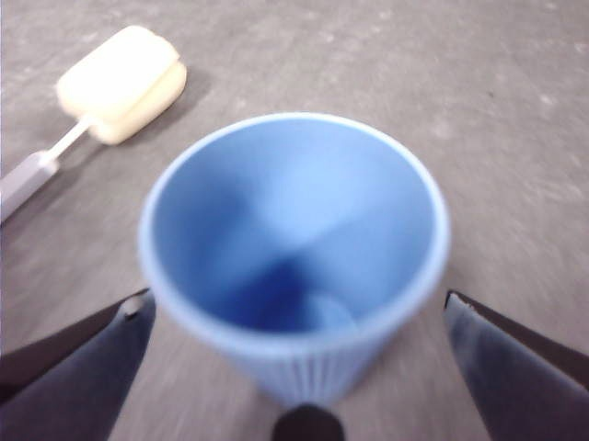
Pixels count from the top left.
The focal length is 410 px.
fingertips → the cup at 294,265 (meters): 0.048
